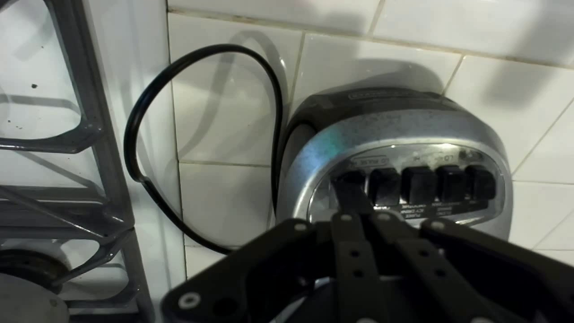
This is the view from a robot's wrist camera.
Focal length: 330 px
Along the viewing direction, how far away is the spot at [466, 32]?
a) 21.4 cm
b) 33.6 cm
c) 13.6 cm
a
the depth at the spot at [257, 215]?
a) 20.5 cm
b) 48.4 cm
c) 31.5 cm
c
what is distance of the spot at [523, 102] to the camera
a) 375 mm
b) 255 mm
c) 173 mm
b
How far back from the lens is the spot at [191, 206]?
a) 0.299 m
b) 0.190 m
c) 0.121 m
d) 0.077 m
a
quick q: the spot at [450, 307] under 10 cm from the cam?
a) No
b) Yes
b
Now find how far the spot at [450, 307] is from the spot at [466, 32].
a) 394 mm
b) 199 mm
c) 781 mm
b
